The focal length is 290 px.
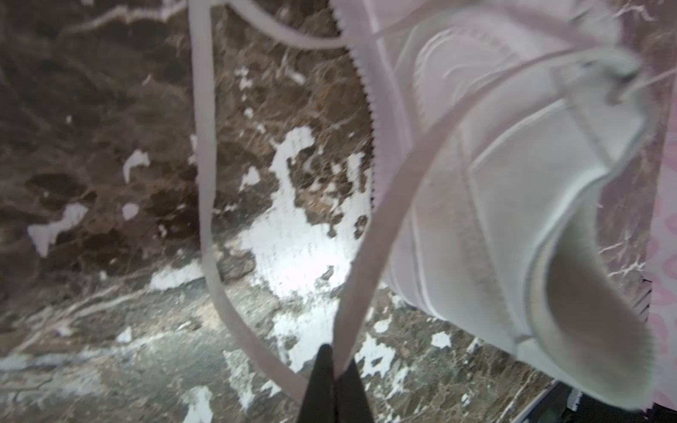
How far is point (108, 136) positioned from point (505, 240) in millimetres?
158

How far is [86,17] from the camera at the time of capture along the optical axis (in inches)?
3.91

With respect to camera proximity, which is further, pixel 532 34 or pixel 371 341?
pixel 371 341

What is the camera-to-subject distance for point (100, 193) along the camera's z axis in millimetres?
111

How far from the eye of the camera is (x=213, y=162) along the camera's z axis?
0.131 metres

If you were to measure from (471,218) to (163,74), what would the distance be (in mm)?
137

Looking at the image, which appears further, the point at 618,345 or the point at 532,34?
the point at 618,345

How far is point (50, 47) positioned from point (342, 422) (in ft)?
0.474

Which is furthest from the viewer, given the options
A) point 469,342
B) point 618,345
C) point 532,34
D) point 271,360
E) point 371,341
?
point 469,342

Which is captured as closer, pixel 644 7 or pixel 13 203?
pixel 13 203

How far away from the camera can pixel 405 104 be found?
133 millimetres

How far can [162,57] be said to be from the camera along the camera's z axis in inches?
4.44

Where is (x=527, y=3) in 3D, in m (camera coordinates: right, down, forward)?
(0.062, -0.064, 0.093)

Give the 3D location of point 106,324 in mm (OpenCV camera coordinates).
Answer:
(-98, 44, 121)

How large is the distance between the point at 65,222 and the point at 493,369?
1.165ft

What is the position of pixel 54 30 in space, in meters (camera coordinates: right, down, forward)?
(-0.100, -0.060, 0.096)

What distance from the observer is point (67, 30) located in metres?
0.097

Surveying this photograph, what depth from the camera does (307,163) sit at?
15.4 cm

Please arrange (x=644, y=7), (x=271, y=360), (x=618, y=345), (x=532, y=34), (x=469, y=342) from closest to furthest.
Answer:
(x=532, y=34), (x=618, y=345), (x=271, y=360), (x=469, y=342), (x=644, y=7)

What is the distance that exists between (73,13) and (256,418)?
0.640 ft

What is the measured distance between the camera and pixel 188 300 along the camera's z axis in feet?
0.448

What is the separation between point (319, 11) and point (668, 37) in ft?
1.753

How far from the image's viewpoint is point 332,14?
0.477 feet
